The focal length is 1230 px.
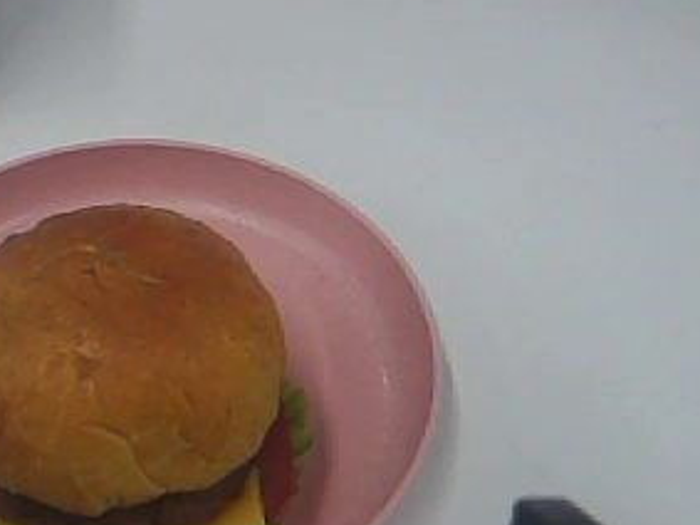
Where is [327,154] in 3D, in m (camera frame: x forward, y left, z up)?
(0.536, 0.010, 0.047)

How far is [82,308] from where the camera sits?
0.332m

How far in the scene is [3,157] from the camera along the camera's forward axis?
1.680 feet

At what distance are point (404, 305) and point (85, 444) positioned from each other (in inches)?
6.21

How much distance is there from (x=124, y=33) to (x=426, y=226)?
0.180m

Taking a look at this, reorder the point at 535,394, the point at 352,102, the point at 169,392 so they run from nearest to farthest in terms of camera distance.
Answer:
the point at 169,392 < the point at 535,394 < the point at 352,102

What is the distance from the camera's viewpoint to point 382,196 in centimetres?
52.2

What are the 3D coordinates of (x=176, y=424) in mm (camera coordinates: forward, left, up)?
(331, 47, -44)

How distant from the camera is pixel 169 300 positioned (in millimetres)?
340

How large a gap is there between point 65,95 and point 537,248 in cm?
21.7

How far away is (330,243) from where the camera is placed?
1.566 ft

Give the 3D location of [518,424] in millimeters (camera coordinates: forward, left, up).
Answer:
(449, -59, -58)

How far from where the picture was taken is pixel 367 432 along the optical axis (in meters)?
0.428

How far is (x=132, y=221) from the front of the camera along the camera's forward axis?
0.362 meters

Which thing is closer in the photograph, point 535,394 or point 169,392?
point 169,392

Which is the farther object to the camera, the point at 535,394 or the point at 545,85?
the point at 545,85

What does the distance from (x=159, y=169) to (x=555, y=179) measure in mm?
171

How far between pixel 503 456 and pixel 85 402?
0.560 ft

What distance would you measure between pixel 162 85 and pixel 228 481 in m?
0.250

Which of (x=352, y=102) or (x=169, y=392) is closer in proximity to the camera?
(x=169, y=392)

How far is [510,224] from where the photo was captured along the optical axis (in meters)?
0.520

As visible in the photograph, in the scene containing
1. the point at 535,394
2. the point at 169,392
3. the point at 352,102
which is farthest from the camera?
the point at 352,102

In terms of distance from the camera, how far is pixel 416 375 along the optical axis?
17.05 inches
